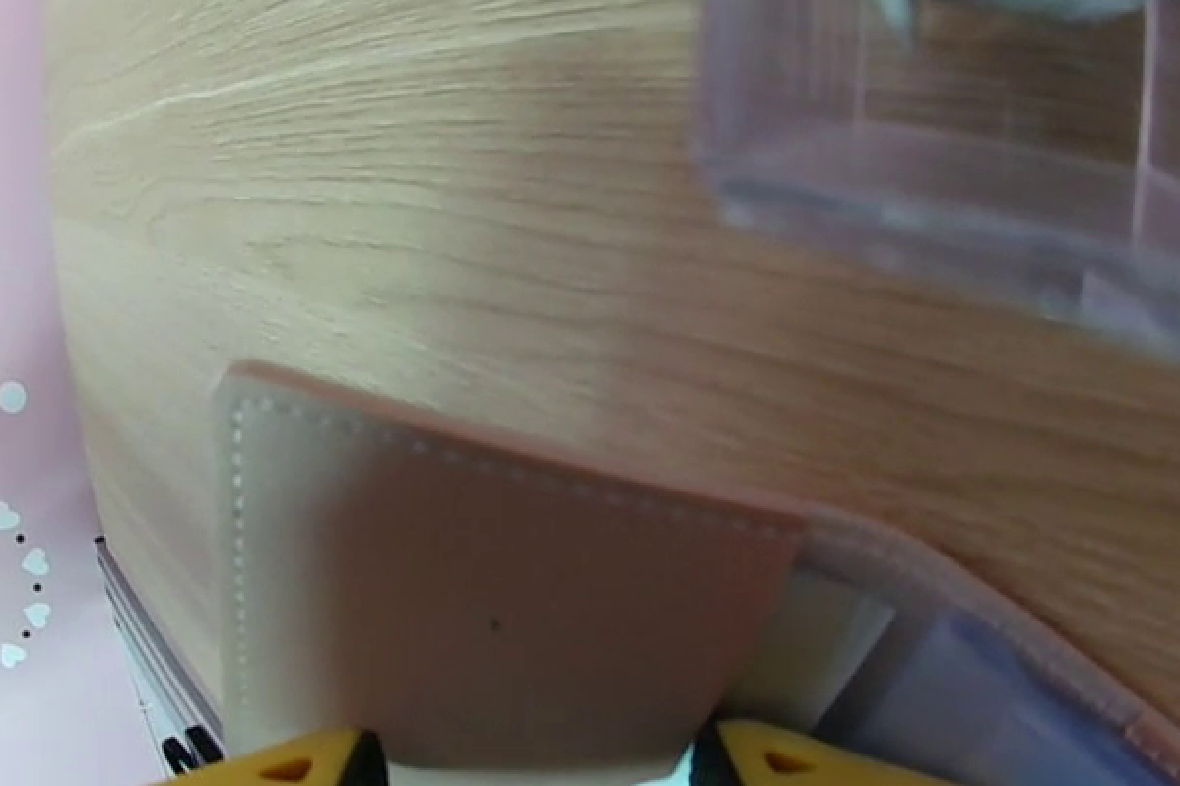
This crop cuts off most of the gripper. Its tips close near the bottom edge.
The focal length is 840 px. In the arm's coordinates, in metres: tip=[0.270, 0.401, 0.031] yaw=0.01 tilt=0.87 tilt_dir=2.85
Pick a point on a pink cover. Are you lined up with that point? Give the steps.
Pink cover: pixel (503, 617)
Spot straight below the gripper: (548, 759)
Error right in the picture ≈ 0.000 m
Error up in the picture ≈ 0.023 m
Picture right, in the arm's axes = (cos(yaw), sin(yaw)) = (cos(0.01), sin(0.01)) = (1.000, 0.010)
Picture up, in the arm's axes = (-sin(yaw), cos(yaw)) = (-0.010, 1.000)
Move = error right · picture right + error up · picture up = 0.000 · (1.000, 0.010) + 0.023 · (-0.010, 1.000) = (0.000, 0.023) m
Goal = tip + move = (0.270, 0.401) + (0.000, 0.023) = (0.270, 0.424) m
Length of the move = √(0.000² + 0.023²) = 0.023 m
Lined up (within 0.02 m)? 0.023 ≥ 0.02, so no
